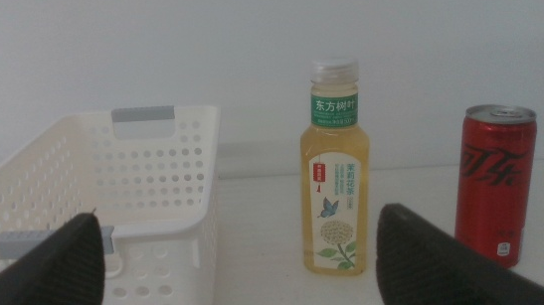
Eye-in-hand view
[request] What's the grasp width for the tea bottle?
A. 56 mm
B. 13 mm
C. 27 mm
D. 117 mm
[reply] A
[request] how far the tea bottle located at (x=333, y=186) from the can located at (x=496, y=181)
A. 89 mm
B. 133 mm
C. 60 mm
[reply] B
